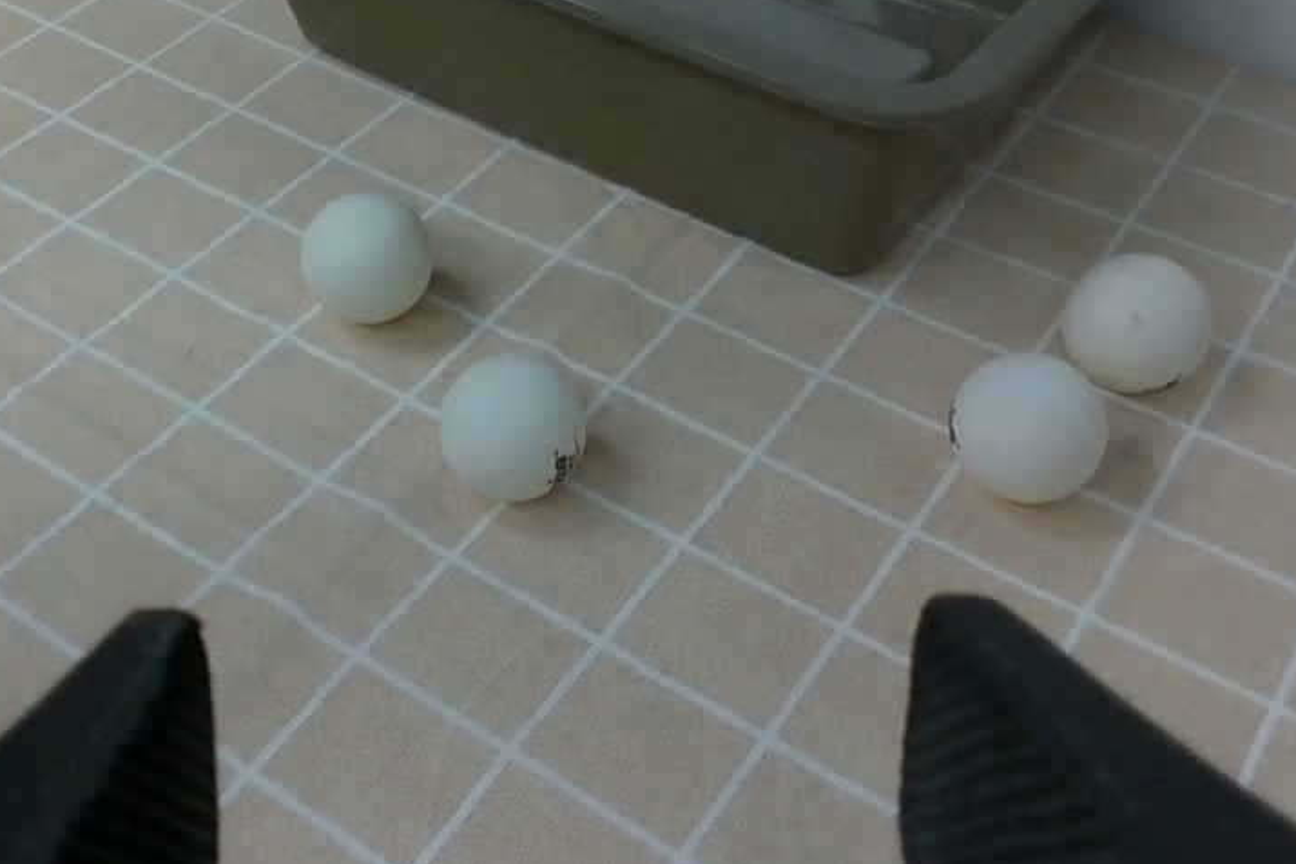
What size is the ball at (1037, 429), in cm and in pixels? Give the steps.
True size ≈ 3.9 cm
Opposite edges: (950, 429), (1106, 429)
Size in pixels = 1106 - 950 = 156 px
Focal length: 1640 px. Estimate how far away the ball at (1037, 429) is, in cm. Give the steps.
Depth = focal length * true size / size in pixels = 1640 * 3.9 / 156 = 41.0 cm
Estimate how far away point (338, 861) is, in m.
0.374
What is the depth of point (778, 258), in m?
0.523
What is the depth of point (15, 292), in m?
0.519
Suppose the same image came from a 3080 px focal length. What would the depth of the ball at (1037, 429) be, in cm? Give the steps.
Depth = focal length * true size / size in pixels = 3080 * 3.9 / 156 = 77.0 cm
